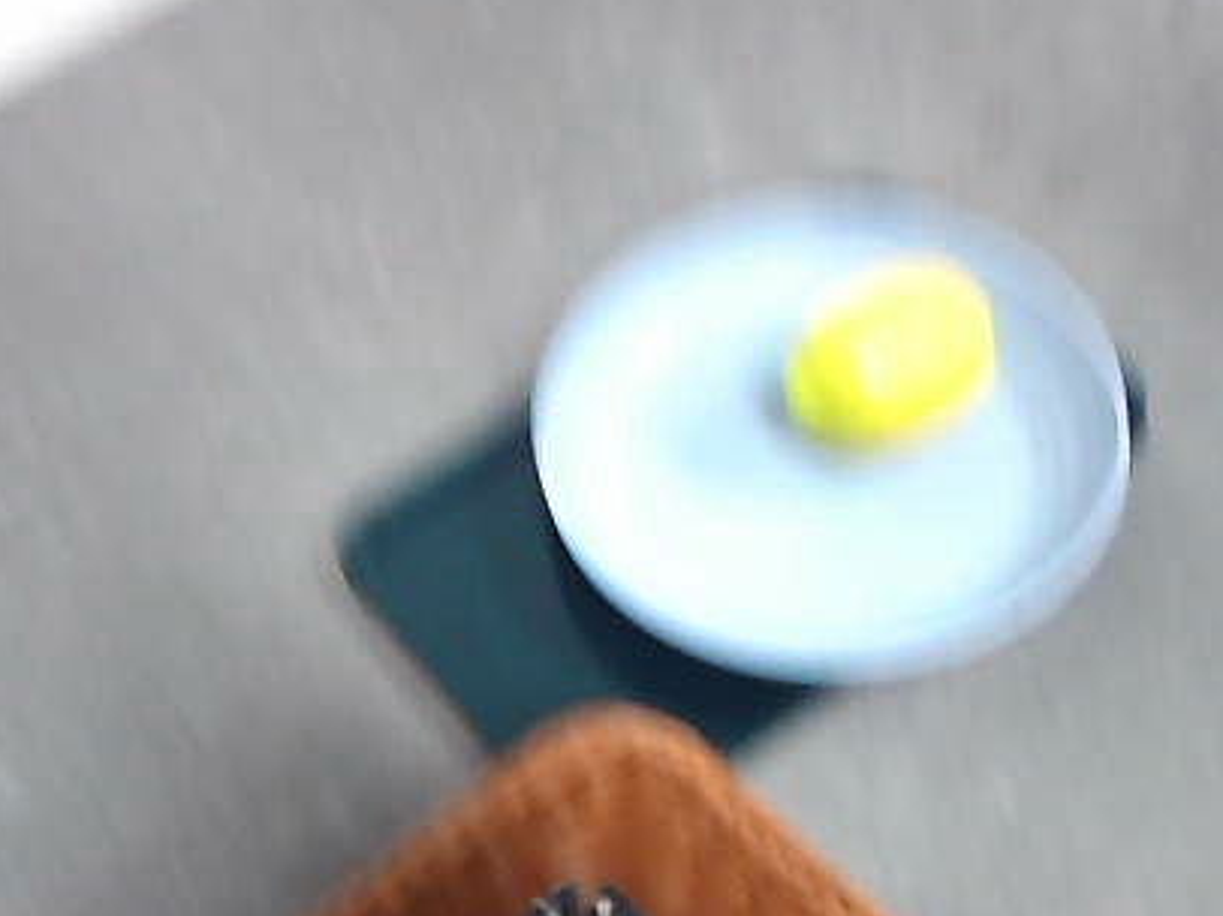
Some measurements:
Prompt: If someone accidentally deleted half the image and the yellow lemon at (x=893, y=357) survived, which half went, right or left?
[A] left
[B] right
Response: A

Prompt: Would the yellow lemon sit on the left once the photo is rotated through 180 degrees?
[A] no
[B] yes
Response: B

